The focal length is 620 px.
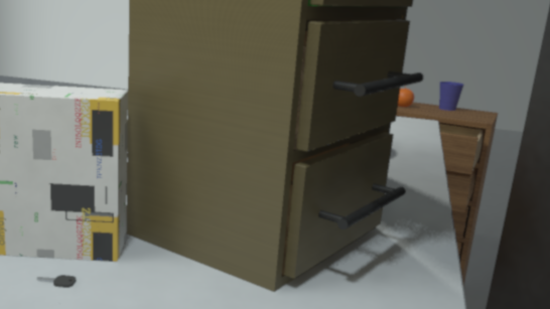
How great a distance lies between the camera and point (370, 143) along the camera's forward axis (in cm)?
70.2

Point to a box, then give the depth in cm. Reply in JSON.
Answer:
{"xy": [24, 169], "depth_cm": 60.4}

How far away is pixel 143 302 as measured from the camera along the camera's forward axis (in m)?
0.56

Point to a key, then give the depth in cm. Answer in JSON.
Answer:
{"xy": [59, 281], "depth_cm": 57.8}

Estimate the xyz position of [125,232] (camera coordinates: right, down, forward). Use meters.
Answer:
(-0.171, 0.089, 0.689)

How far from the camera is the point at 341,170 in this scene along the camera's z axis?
65.4 centimetres

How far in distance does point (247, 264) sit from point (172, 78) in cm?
20.5

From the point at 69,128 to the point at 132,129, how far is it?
9.1 centimetres

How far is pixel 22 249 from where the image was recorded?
0.63 metres

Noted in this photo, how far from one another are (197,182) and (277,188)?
9.8 cm

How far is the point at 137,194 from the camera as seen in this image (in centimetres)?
69.0

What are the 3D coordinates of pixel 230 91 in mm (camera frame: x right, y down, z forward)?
(-43, -61, 595)

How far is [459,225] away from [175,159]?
152.1 cm

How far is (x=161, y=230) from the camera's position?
2.228 feet

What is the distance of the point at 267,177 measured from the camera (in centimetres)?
58.9

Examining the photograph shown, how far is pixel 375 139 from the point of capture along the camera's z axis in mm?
719
